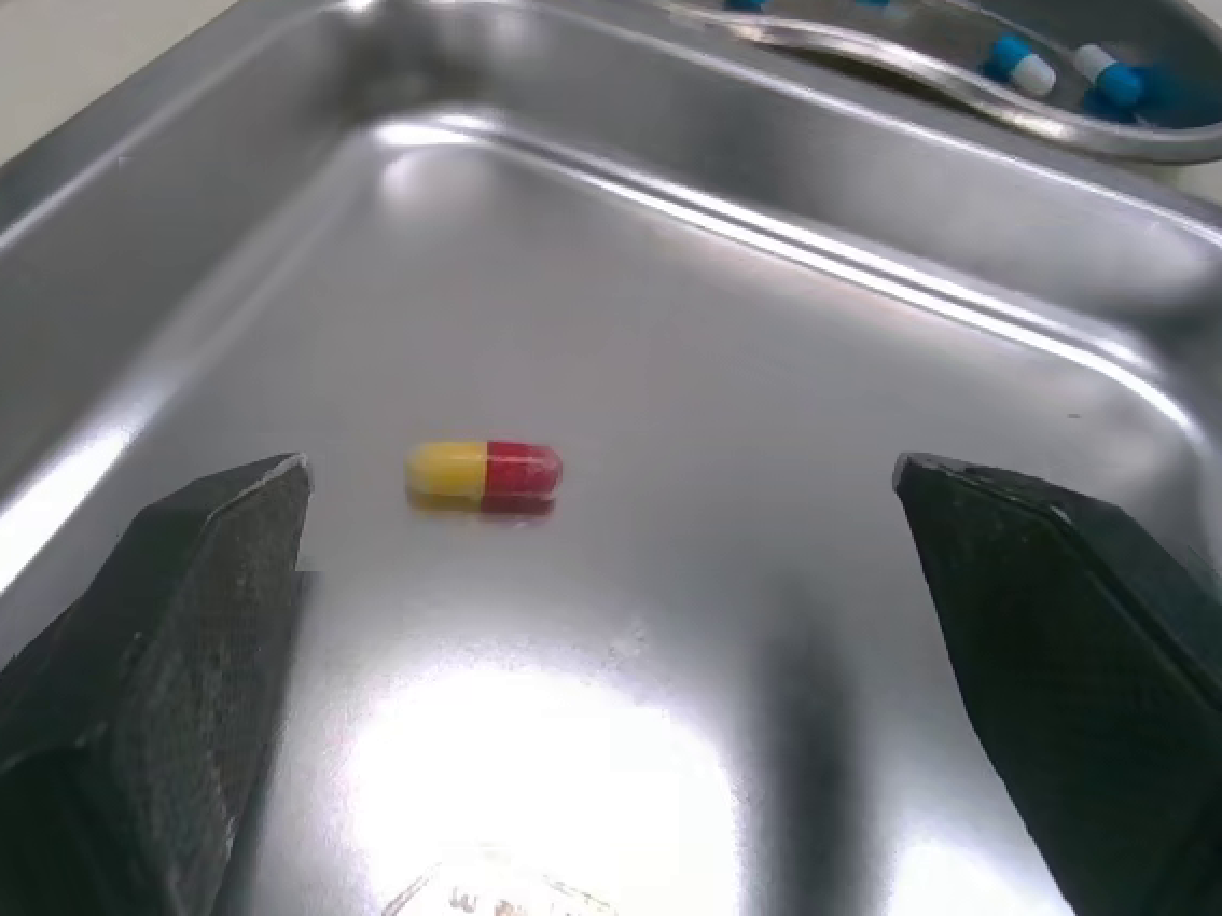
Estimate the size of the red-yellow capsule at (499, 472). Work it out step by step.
True size ≈ 2.1 cm
Edges: (406, 472), (561, 472)
Apparent size = 561 − 406 = 155 px
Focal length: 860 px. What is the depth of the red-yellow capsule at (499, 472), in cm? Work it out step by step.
Depth = focal length × true size / apparent size = 860 × 2.1 / 155 = 11.7 cm
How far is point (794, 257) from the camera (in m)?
0.16
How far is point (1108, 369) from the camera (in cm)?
15.1
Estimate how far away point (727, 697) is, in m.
0.10
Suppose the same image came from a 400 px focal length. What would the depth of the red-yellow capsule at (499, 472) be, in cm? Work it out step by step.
Depth = focal length × true size / apparent size = 400 × 2.1 / 155 = 5.4 cm
